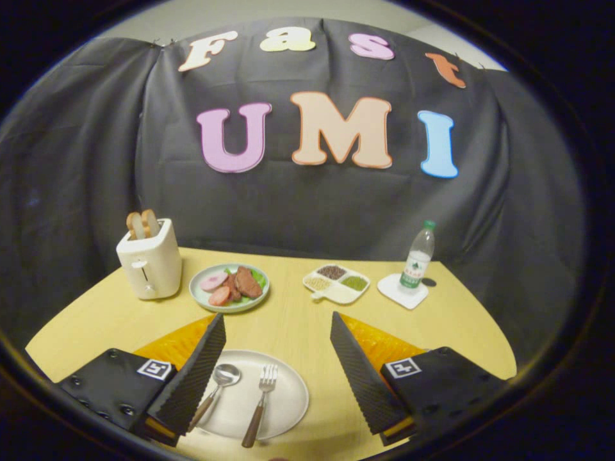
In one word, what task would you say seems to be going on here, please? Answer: Dining
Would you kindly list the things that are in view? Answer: There is a toaster with bread, a plate of food, a divided dish, a bottle, a plate with a spoon and a fork, a wooden table, colourful letters on a dark cloth, and a gripper.
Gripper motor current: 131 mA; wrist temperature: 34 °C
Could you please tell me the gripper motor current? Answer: The gripper motor current is 131 mA.
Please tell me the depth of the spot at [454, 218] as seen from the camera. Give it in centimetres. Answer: It's roughly 69.4 centimeters from the lens.
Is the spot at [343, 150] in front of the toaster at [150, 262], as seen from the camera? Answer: No
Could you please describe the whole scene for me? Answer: A two-jawed gripper reaches over a light wooden table set with food, dishes and cutlery, seen through a round wide-angle lens. A dark cloth hangs behind the table, with large colourful letters fixed to it. The jaws are open and nothing is held between them.
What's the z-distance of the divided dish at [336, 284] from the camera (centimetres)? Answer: It's 54.0 centimeters away.
